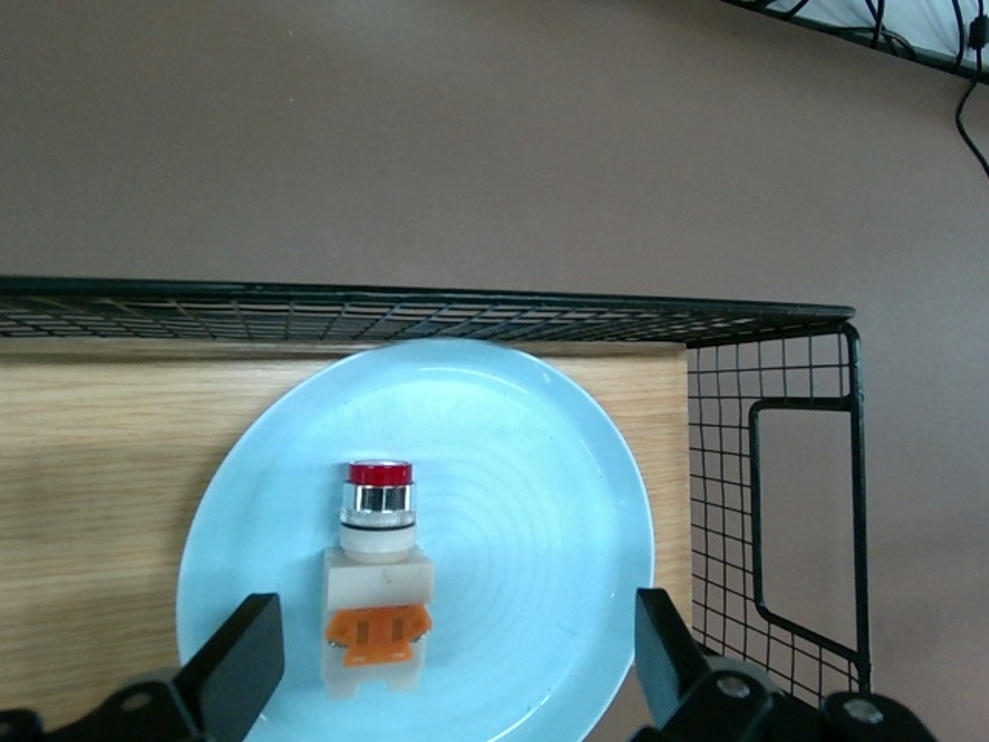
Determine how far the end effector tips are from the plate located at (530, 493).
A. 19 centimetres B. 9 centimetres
B.
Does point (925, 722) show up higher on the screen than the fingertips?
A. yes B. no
B.
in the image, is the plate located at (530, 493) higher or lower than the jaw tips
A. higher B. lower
A.
